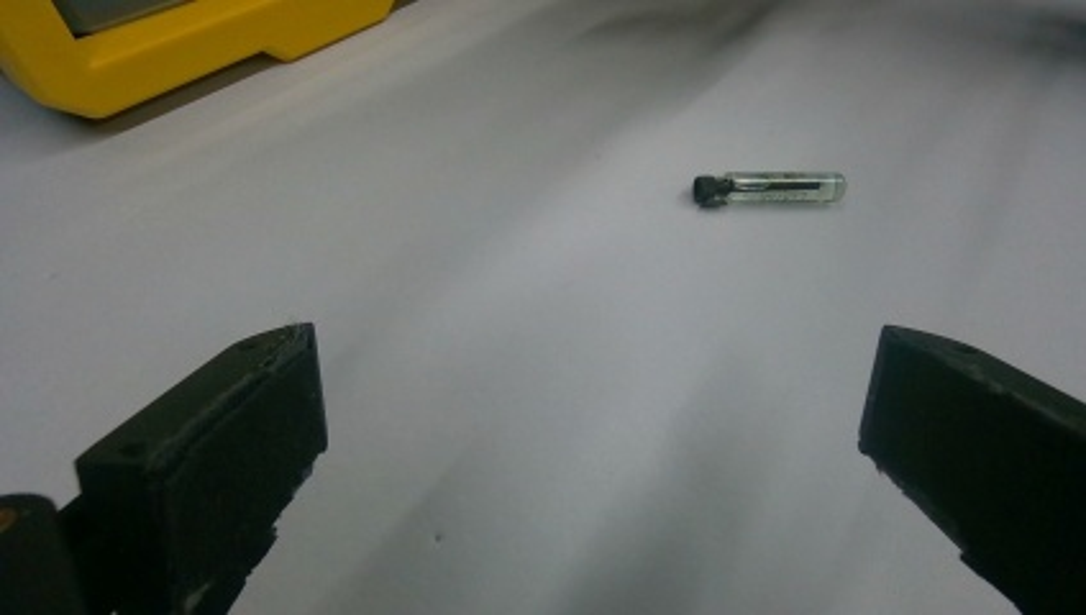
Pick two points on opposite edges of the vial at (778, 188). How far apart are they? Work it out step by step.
Real size ≈ 5.4 cm
Opposite edges: (692, 192), (846, 185)
Size in the image = √((846 - 692)² + (192 - 185)²) = 154 px
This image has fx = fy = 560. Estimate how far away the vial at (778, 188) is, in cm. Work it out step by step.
Distance = focal length × real size / size in the image = 560 × 5.4 / 154 = 19.6 cm
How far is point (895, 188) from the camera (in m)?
0.204
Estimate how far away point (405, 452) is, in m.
0.131
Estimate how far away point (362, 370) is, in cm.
14.2
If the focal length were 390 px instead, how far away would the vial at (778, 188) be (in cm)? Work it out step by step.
Distance = focal length × real size / size in the image = 390 × 5.4 / 154 = 13.7 cm
